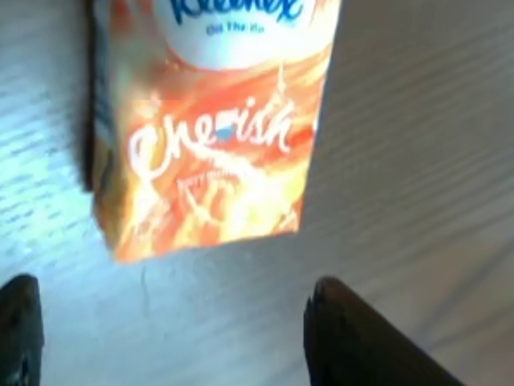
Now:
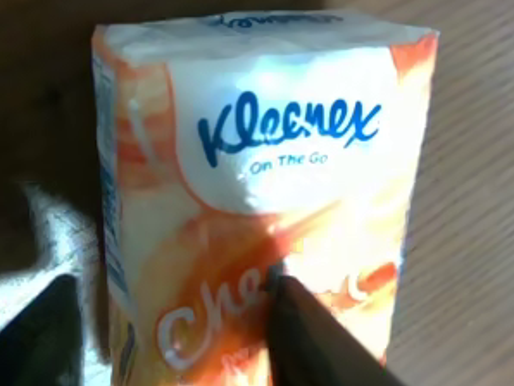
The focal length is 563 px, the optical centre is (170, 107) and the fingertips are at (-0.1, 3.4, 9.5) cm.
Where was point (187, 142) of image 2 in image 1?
[160, 3]
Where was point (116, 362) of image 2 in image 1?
[97, 187]
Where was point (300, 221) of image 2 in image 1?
[244, 81]
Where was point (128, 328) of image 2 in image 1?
[108, 154]
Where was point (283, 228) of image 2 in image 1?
[230, 84]
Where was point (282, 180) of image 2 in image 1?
[229, 42]
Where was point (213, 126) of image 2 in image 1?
out of view
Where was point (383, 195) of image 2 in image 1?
[305, 68]
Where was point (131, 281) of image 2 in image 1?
[112, 110]
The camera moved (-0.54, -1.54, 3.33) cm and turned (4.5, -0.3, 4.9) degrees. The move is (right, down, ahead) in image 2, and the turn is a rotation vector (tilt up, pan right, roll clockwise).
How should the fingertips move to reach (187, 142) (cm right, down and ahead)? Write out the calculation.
Same point in image 1: (160, 3)
Lens distortion: small
Corrected for the turn = (160, 3) rotated by (-4.5, 0.3, -4.9) degrees = (156, 49)
Shift in y = 49 - 142 = -93 px
Pixels from centre = 49 - 107 = -58 px
Depth = (focal length × move down - pixels from centre × move ahead) / shift = (563 × (-1.54) - (-58) × 3.33) / (-93) = (-867.02 - (-193.14)) / (-93) = -673.88 / (-93) = 7.2 cm
Right of the camera = (x - centre x) × depth / focal length = (187 - 170) × 7.2 / 563 = 0.2 cm
Down from the camera = (y - centre y) × depth / focal length = (142 - 107) × 7.2 / 563 = 0.4 cm
Offset = (right, down, depth) - fingertips = (0.2, 0.4, 7.2) - (-0.1, 3.4, 9.5) = (0.3, -3.0, -2.3) cm
Between the fingers? no
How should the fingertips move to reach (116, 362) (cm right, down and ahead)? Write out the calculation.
Same point in image 1: (97, 187)
Lens distortion: small
Corrected for the turn = (97, 187) rotated by (-4.5, 0.3, -4.9) degrees = (108, 239)
Shift in y = 239 - 362 = -123 px
Pixels from centre = 239 - 107 = 132 px
Depth = (focal length × move down - pixels from centre × move ahead) / shift = (563 × (-1.54) - 132 × 3.33) / (-123) = (-867.02 - 439.56) / (-123) = -1306.58 / (-123) = 10.6 cm
Right of the camera = (x - centre x) × depth / focal length = (116 - 170) × 10.6 / 563 = -1.0 cm
Down from the camera = (y - centre y) × depth / focal length = (362 - 107) × 10.6 / 563 = 4.8 cm
Offset = (right, down, depth) - fingertips = (-1.0, 4.8, 10.6) - (-0.1, 3.4, 9.5) = (-0.9, 1.4, 1.1) cm
Between the fingers? no
